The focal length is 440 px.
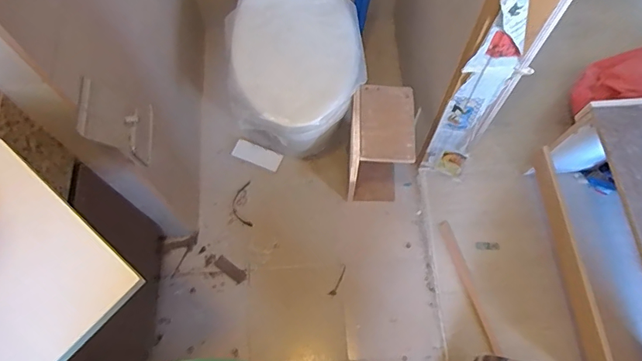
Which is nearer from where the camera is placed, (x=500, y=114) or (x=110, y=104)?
(x=110, y=104)

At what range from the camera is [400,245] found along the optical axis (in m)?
1.469

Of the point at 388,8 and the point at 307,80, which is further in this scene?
the point at 388,8

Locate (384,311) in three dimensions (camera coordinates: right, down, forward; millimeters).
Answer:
(200, 415, 1398)

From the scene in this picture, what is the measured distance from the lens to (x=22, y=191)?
0.607 metres

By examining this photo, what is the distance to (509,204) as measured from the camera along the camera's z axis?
147.5 cm

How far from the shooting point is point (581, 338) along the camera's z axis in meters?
1.244

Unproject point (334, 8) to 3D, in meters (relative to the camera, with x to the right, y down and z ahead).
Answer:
(0.040, -0.507, 1.301)

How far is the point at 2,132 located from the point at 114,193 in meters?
0.403

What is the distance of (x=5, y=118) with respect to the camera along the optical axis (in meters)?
0.727

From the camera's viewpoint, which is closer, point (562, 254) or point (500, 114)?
point (562, 254)

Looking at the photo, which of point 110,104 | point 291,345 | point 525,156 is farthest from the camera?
point 525,156

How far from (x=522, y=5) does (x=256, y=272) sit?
106.8 cm

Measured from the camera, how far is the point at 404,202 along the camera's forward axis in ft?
4.958

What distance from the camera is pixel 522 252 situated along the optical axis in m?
1.399

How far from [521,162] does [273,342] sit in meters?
1.029

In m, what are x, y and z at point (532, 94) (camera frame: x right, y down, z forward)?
(0.757, -0.310, 1.586)

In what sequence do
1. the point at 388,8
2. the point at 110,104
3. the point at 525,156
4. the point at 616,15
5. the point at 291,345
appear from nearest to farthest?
the point at 110,104
the point at 291,345
the point at 525,156
the point at 388,8
the point at 616,15

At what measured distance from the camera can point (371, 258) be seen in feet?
4.800

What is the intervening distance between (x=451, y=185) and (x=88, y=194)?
1087 millimetres

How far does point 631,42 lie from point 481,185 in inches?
41.40

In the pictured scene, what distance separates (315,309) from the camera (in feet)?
4.634

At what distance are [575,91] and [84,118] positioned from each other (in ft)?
5.027
